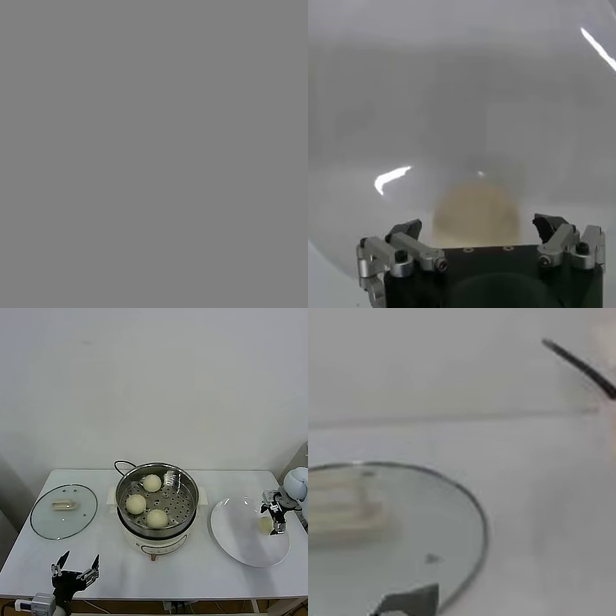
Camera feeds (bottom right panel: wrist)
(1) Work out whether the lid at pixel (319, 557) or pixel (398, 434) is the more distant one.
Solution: Pixel (398, 434)
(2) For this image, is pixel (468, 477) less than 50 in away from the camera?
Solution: Yes
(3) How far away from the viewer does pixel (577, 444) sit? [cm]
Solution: 64.4 cm
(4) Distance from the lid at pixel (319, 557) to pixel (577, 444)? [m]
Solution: 0.300 m
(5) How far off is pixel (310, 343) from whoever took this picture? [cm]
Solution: 69.2 cm
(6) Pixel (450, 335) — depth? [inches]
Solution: 26.7 in
